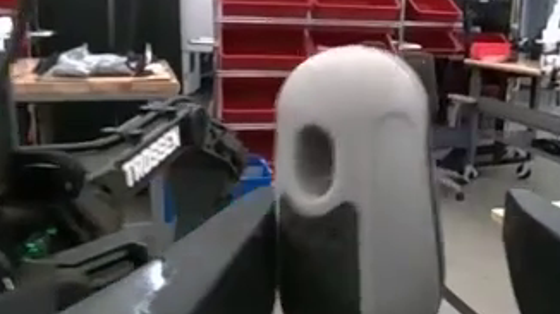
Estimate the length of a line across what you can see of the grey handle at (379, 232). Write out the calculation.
True span ~ 2.6 cm
Opposite edges: (280, 238), (437, 230)
Apparent span = sqrt((437 - 280)**2 + (238 - 230)**2) = 157 px
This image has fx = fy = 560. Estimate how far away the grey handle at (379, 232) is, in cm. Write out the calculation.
Depth = focal length * true span / apparent span = 560 * 2.6 / 157 = 9.3 cm
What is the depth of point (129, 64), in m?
2.35
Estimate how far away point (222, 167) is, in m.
0.57
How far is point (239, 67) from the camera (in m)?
3.30
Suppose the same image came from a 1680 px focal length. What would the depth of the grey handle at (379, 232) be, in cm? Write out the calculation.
Depth = focal length * true span / apparent span = 1680 * 2.6 / 157 = 27.8 cm
